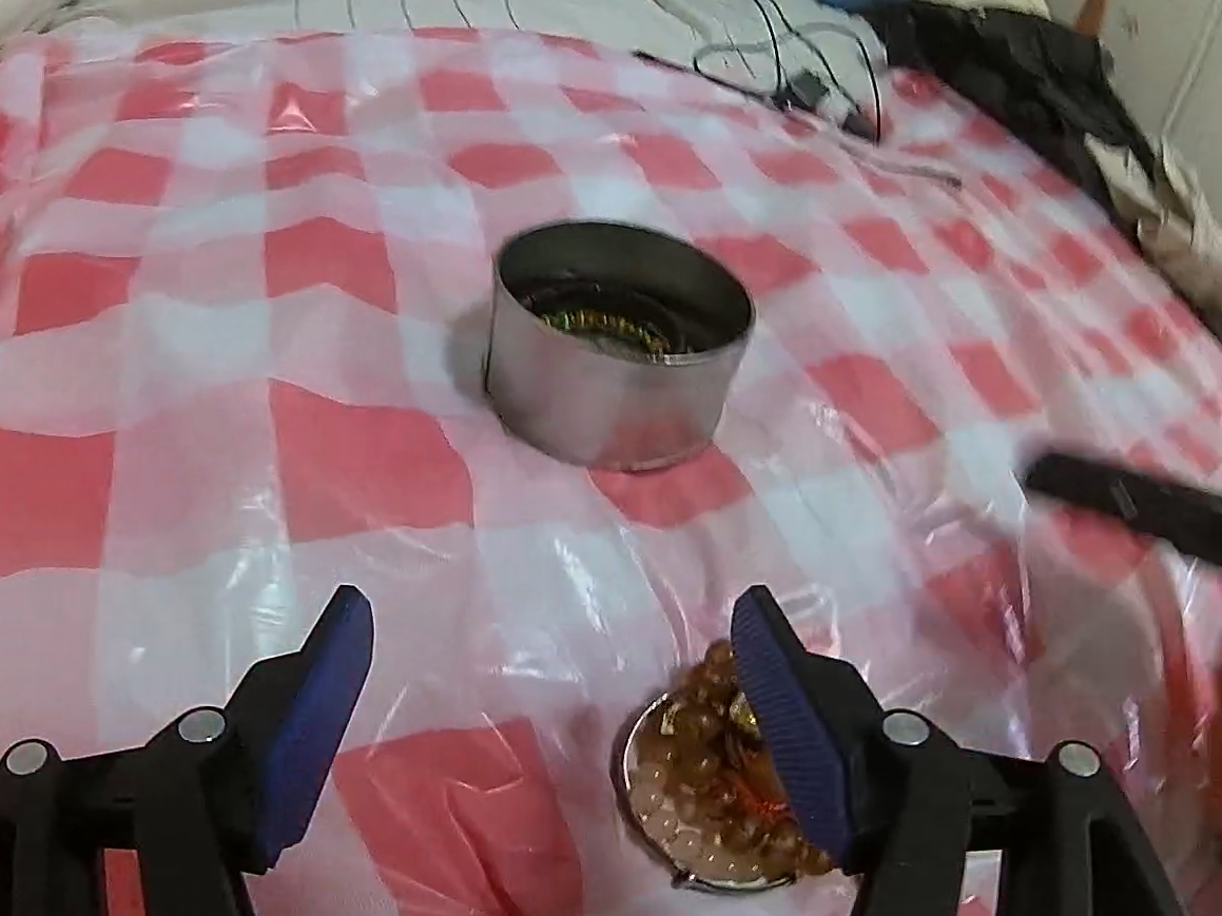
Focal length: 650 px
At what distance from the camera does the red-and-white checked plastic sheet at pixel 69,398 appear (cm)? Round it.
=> about 17 cm
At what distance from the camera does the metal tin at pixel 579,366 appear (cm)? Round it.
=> about 21 cm
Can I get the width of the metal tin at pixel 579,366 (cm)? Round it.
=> about 9 cm
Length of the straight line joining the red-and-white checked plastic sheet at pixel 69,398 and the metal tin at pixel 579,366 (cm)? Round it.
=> about 17 cm
